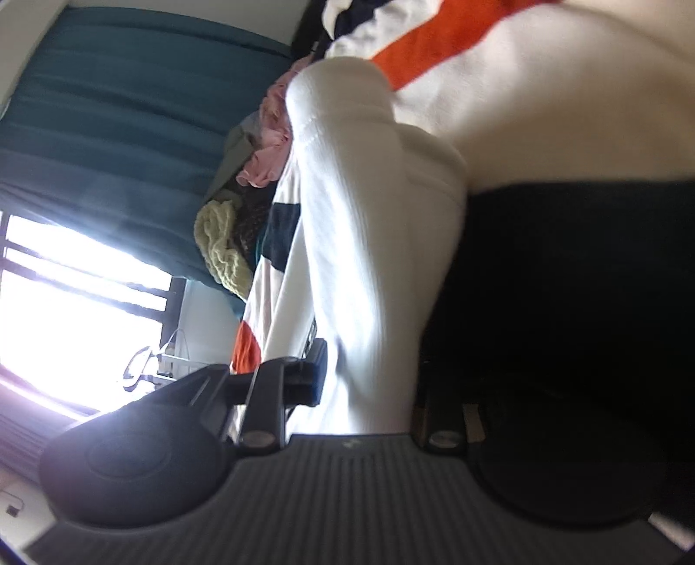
Question: Find the distance between the teal curtain near x=130, y=109 and the camera. (in metres) Answer in a sentence.
Answer: The distance between the lens and the teal curtain near x=130, y=109 is 1.25 meters.

Question: Which is further into the scene, the spot at pixel x=464, y=107 or the spot at pixel x=537, y=205? Answer in a sentence.
Answer: Of the spot at pixel x=464, y=107 and the spot at pixel x=537, y=205, the one farther from the camera is the spot at pixel x=464, y=107.

Question: Between the teal curtain near x=130, y=109 and the spot at pixel x=537, y=205, how far is it in metres? Answer in a sentence.
Answer: Measured point to point, the spot at pixel x=537, y=205 and the teal curtain near x=130, y=109 are 1.89 meters apart.

Question: need distance the spot at pixel x=464, y=107 to the spot at pixel x=164, y=245
(in metres) Answer in a sentence.
Answer: From the spot at pixel x=464, y=107 to the spot at pixel x=164, y=245 it is 1.57 meters.

Question: I'm trying to tell which is farther from the camera, the spot at pixel x=260, y=168 or the spot at pixel x=164, y=245. Answer in a sentence.
Answer: Between the spot at pixel x=260, y=168 and the spot at pixel x=164, y=245, the more distant from the lens is the spot at pixel x=164, y=245.

Question: Guess how far the spot at pixel x=110, y=353 is from the lens. (in metres) Answer in a sentence.
Answer: The distance from the camera to the spot at pixel x=110, y=353 comes out to 1.51 meters.

